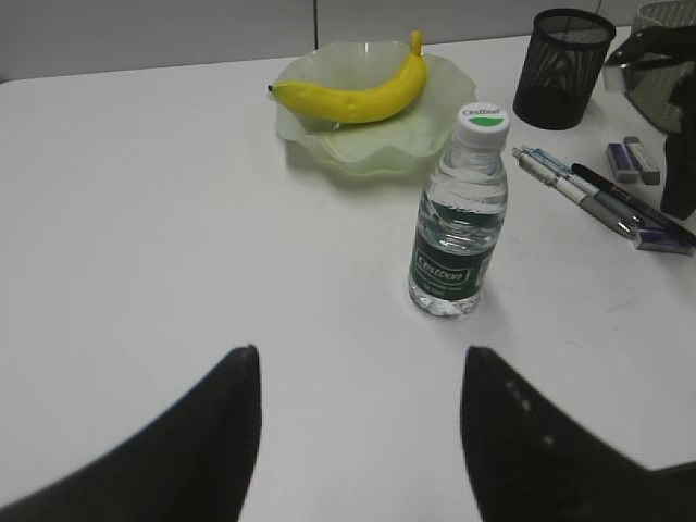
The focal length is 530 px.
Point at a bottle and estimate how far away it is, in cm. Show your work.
Position in the image: (459, 218)
Edge pixels: (420, 199), (504, 220)
Apparent size = √((504 − 420)² + (220 − 199)²) = 87 px
Real size ≈ 5.6 cm
Distance from the camera = focal length × real size / apparent size = 530 × 5.6 / 87 = 34.1 cm
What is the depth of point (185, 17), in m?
0.642
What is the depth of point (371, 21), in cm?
68.9
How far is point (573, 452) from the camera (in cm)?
7.7
